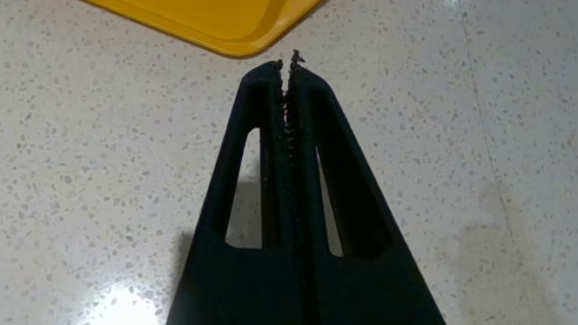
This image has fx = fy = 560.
Operator: How far is the point at column 488, row 193 to the point at column 548, row 157 in millimetres? Digits only.
Robot: 48
Operator: Is it the point at column 548, row 157 or the point at column 124, row 280 that's farther from the camera?
Robot: point at column 548, row 157
Operator: At what distance from the camera does the point at column 63, row 189 appear in millimetres? Digits only.
Robot: 309
Operator: Kindly provide the distance between the point at column 518, row 54 and the point at column 63, row 189. Measure in millimetres. Digits only.
Robot: 297
Operator: What's the camera depth reading for the point at column 535, row 280 in millimetres? Digits only.
Robot: 355
Operator: Estimate the camera's range to the point at column 460, row 259. Measure in millimetres. Digits only.
Robot: 348
Operator: Work out how far the point at column 535, row 280 is from the point at column 460, row 259. Measure in millimetres. Digits only.
Robot: 47
